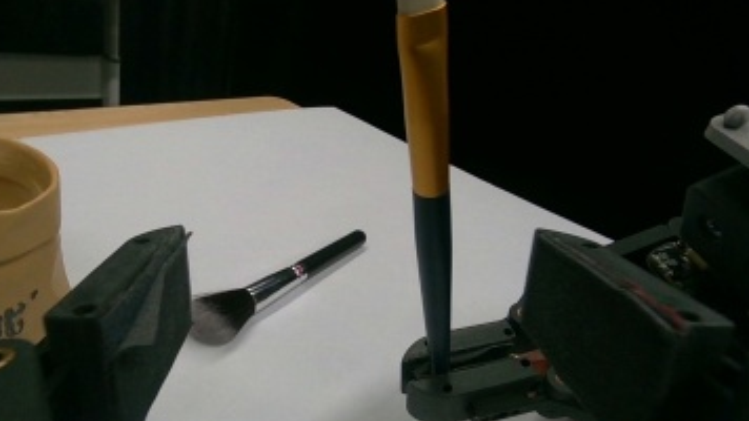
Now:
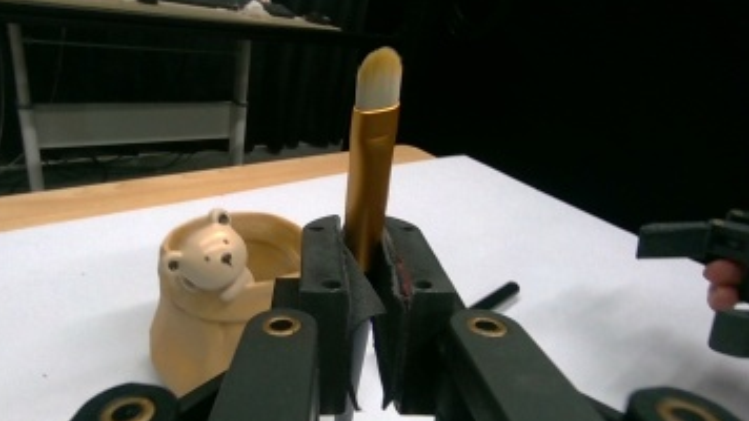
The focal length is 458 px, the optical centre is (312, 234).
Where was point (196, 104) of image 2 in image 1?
[58, 57]
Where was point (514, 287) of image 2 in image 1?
[361, 236]
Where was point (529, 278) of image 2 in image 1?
[380, 227]
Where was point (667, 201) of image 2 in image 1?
[530, 161]
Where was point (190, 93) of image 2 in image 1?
[50, 44]
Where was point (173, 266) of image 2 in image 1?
out of view
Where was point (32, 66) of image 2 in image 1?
out of view
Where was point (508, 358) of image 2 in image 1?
on the gripper
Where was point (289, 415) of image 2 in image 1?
on the gripper
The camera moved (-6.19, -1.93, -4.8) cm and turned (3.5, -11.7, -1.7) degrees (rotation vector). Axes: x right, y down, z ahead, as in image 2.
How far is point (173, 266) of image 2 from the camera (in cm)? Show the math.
In image 1: out of view, so can't triangulate
Depth by eye: about 18.6 cm
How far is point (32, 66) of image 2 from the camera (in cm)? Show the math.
In image 1: out of view, so can't triangulate
Depth by eye: about 138.0 cm
